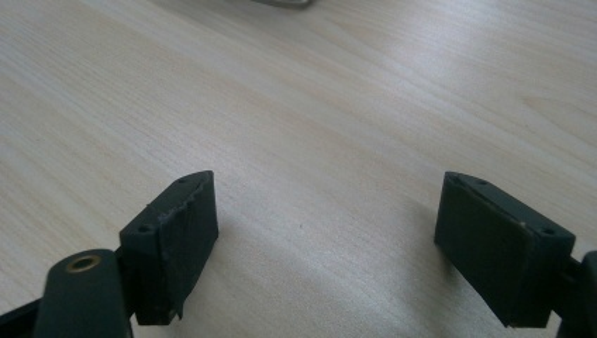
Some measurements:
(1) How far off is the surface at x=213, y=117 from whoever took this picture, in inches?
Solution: Its depth is about 5.1 in.
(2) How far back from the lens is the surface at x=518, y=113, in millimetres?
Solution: Roughly 132 mm.
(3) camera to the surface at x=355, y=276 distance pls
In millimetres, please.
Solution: Its depth is about 98 mm.
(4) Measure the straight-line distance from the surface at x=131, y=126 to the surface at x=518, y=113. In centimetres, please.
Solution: About 16.5 cm.
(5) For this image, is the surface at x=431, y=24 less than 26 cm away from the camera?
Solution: yes
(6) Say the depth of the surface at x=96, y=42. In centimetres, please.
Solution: Somewhere near 15.2 cm.
